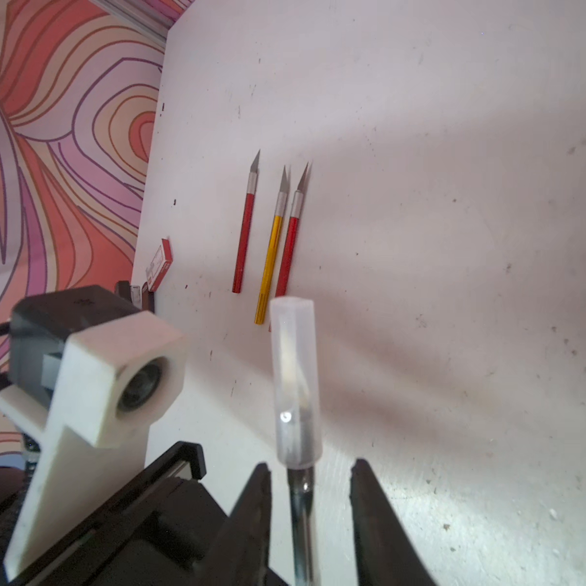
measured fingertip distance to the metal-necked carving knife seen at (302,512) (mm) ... 9
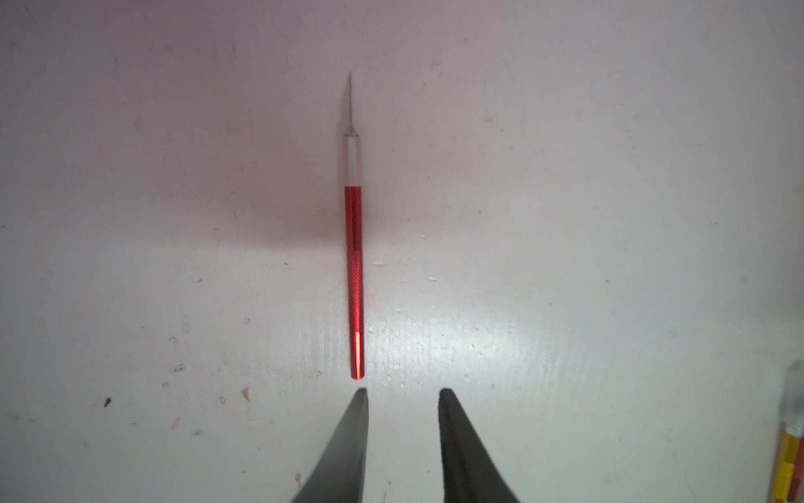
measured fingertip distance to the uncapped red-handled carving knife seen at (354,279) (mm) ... 61
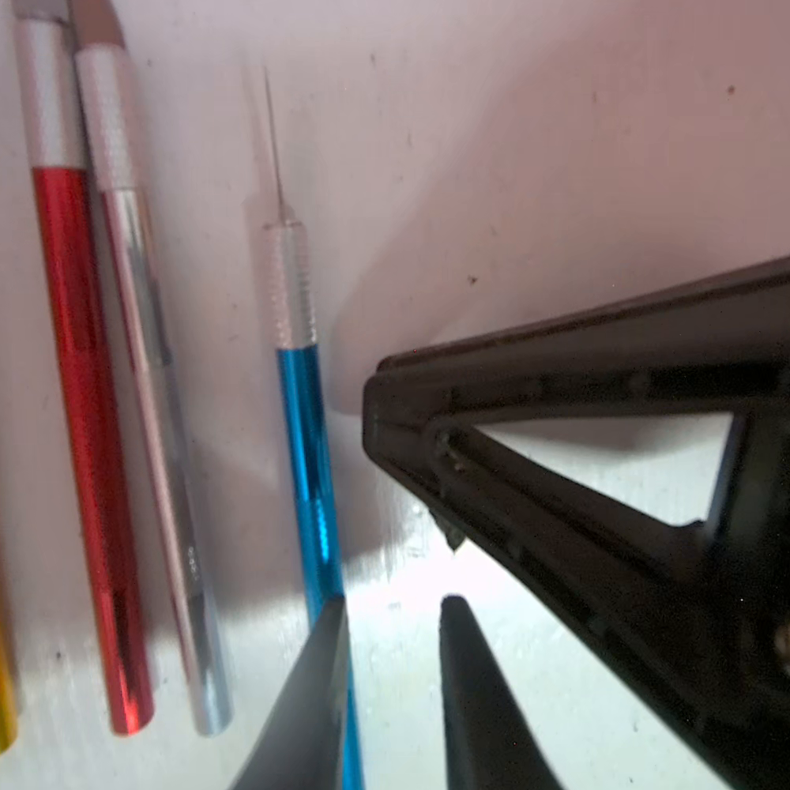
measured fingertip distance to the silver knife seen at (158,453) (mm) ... 51
